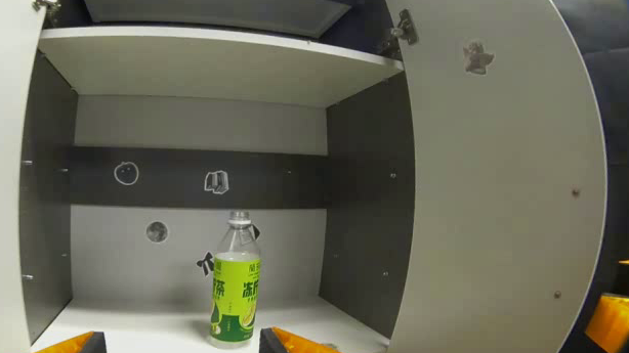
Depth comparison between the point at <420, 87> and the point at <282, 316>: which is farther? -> The point at <282, 316>.
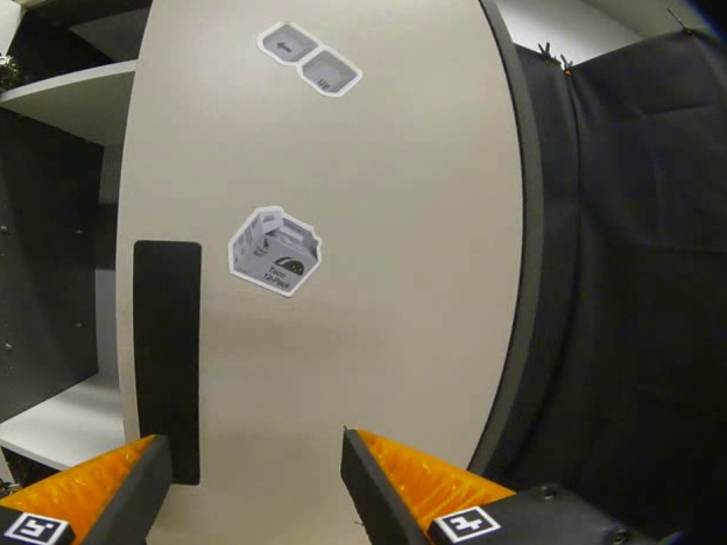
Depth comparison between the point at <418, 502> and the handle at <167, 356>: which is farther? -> The handle at <167, 356>.
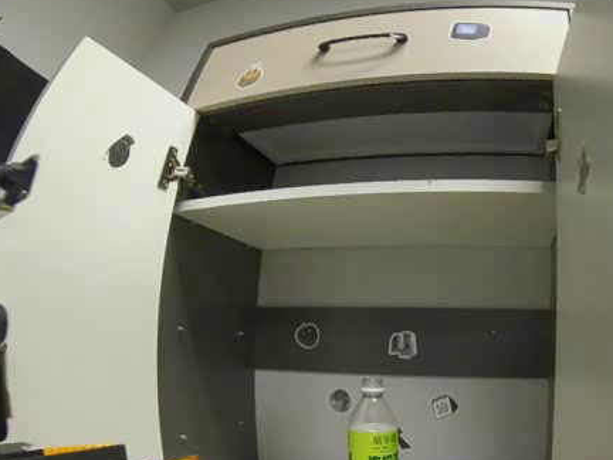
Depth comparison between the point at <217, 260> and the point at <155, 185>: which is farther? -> The point at <217, 260>.
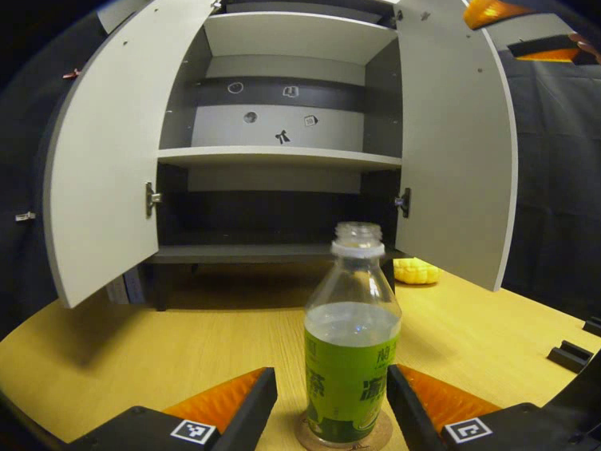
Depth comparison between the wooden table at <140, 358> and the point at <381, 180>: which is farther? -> The point at <381, 180>.
